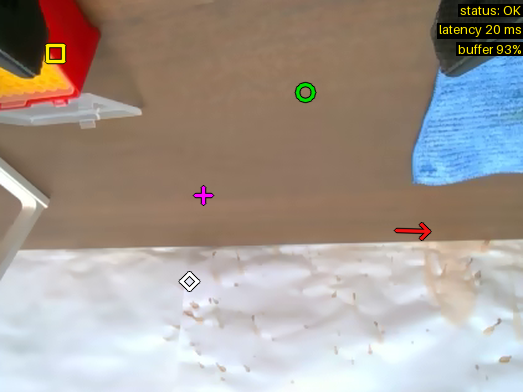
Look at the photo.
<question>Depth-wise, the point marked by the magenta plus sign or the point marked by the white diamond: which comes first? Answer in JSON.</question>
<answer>{"estimate": "point marked by the magenta plus sign"}</answer>
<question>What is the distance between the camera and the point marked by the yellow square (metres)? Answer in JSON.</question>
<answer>{"estimate_m": 0.253}</answer>
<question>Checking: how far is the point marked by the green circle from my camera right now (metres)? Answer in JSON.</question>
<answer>{"estimate_m": 0.344}</answer>
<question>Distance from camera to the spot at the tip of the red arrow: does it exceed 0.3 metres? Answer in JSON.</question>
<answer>{"estimate": true}</answer>
